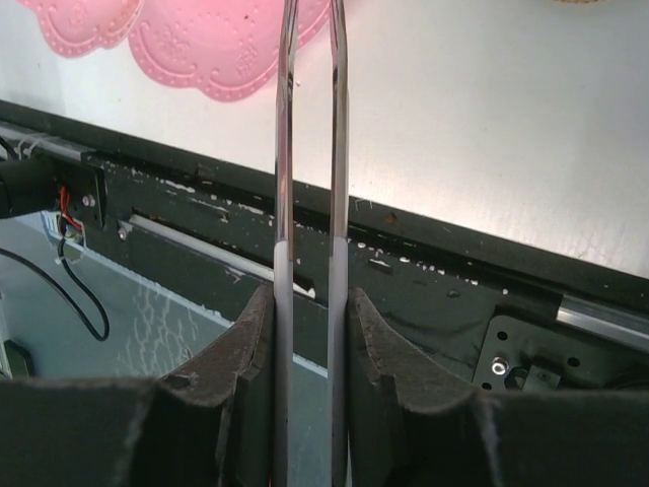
Input: Is the stand at <190, 30> nearer than 80 cm to the camera or not? Return a boolean.
Output: true
Input: Is the separation between the point at <316, 65> and the camera under 60 cm? Return a boolean.
Output: true
Input: Which is closer to the camera if you compare the point at <148, 362> and the point at <625, 195>?
Output: the point at <625, 195>
Input: what depth is the point at <125, 343> at
Output: 54.4 cm
Input: Which one's nearer, the point at <491, 209> or the point at <317, 349>?
Output: the point at <491, 209>
